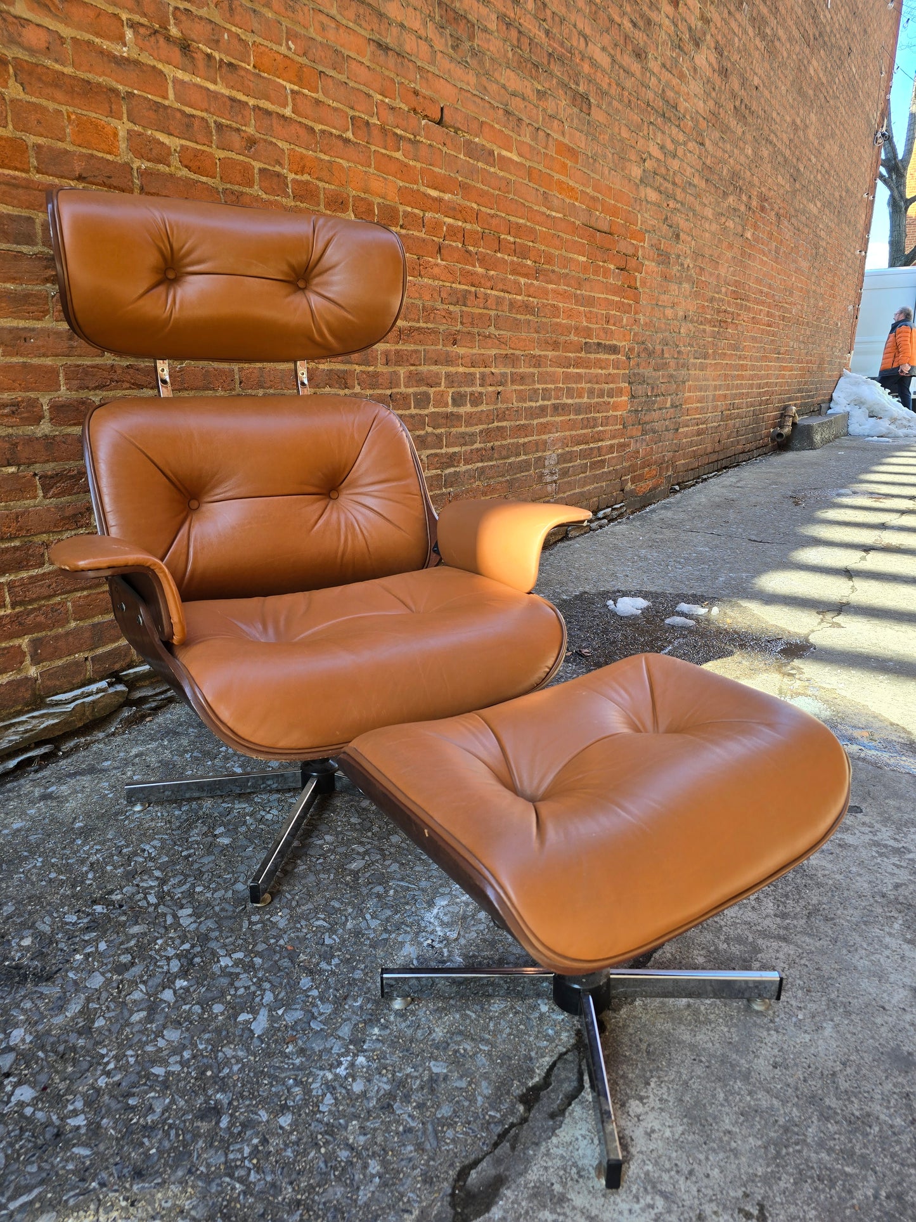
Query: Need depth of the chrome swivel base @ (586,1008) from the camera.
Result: 44.7 in
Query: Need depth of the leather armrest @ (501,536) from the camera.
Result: 63.5 in
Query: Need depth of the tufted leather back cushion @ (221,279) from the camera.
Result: 64.2 in
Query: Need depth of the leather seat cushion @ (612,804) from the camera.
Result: 39.8 in
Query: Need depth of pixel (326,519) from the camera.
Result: 71.2 in
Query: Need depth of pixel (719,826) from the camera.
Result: 39.3 in
